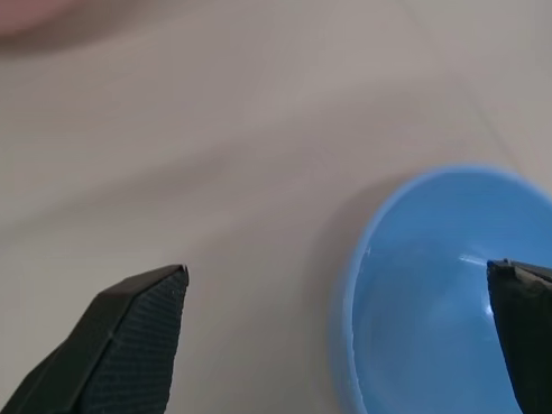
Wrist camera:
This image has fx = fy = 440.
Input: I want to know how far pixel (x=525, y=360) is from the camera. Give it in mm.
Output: 81 mm
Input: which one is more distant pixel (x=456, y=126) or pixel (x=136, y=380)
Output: pixel (x=456, y=126)
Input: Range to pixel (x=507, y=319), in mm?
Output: 89 mm
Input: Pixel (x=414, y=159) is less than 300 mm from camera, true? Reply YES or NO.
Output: YES
